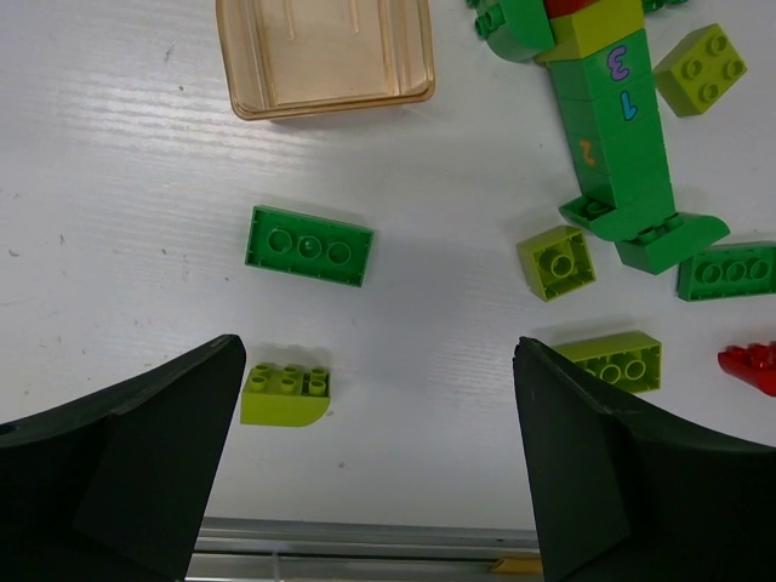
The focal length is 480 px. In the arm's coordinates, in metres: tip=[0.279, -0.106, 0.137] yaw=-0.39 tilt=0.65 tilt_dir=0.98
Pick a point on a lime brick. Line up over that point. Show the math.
Lime brick: at (705, 66)
Spot straight below the gripper: (347, 274)
Gap right in the picture ≈ 0.186 m
Gap up in the picture ≈ 0.109 m
Picture right, in the arm's axes = (cos(yaw), sin(yaw)) = (cos(-0.39), sin(-0.39)) = (0.925, -0.380)
Picture up, in the arm's axes = (-sin(yaw), cos(yaw)) = (0.380, 0.925)
Move = gap right * picture right + gap up * picture up = 0.186 * (0.925, -0.380) + 0.109 * (0.380, 0.925) = (0.213, 0.030) m
New position = tip + move = (0.279, -0.106) + (0.213, 0.030) = (0.492, -0.076) m
Distance to move = sqrt(0.213^2 + 0.030^2) = 0.215 m
Lined up to begin with (within 0.02 m)? 0.215 >= 0.02, so no
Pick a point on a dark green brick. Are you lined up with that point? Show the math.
Dark green brick: at (586, 79)
Spot straight below the gripper: (347, 274)
Gap right in the picture ≈ 0.108 m
Gap up in the picture ≈ 0.096 m
Picture right, in the arm's axes = (cos(yaw), sin(yaw)) = (cos(-0.39), sin(-0.39)) = (0.925, -0.380)
Picture up, in the arm's axes = (-sin(yaw), cos(yaw)) = (0.380, 0.925)
Move = gap right * picture right + gap up * picture up = 0.108 * (0.925, -0.380) + 0.096 * (0.380, 0.925) = (0.136, 0.048) m
New position = tip + move = (0.279, -0.106) + (0.136, 0.048) = (0.415, -0.058) m
Distance to move = sqrt(0.136^2 + 0.048^2) = 0.144 m
Lined up (within 0.02 m)? 0.144 >= 0.02, so no
